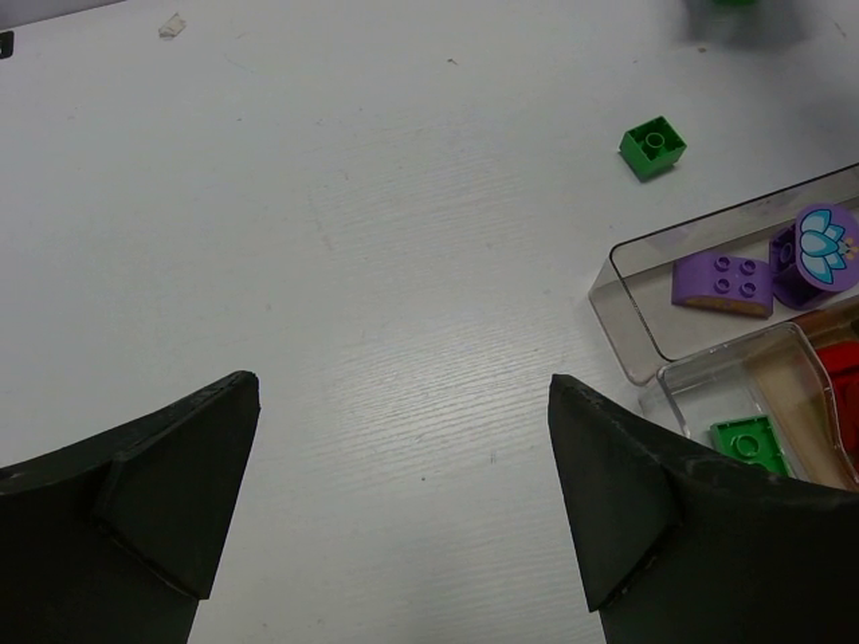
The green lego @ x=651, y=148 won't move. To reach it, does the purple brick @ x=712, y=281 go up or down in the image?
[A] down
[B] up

B

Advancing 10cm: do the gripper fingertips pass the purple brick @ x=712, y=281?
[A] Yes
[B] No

B

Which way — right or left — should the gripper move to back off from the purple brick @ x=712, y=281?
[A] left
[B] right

A

